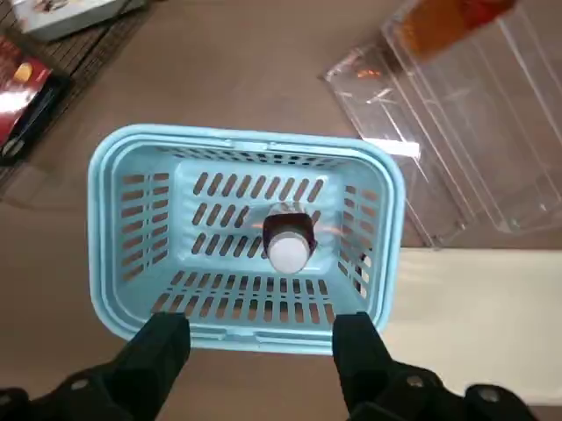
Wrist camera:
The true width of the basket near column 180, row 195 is 31.9cm.
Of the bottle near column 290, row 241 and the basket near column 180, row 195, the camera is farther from the basket.
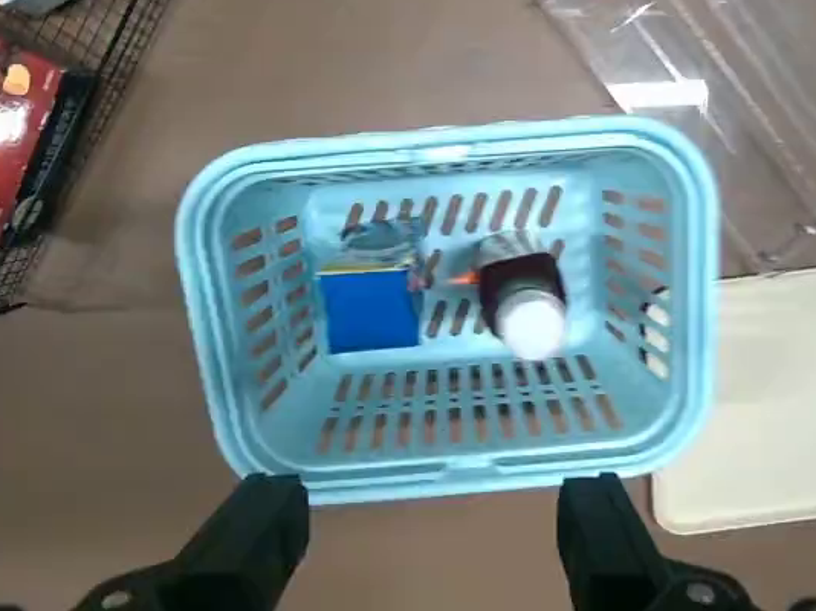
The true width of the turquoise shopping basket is 31.8cm.
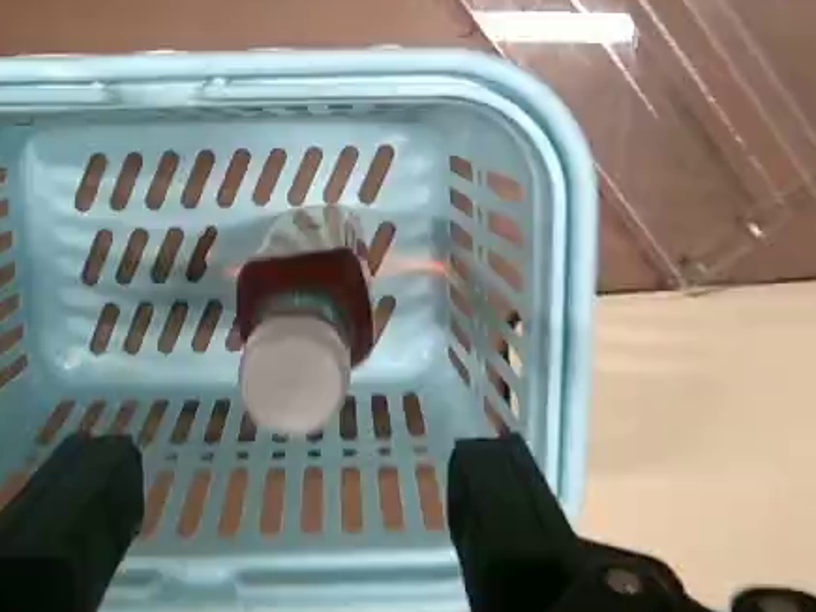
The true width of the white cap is 3.8cm.
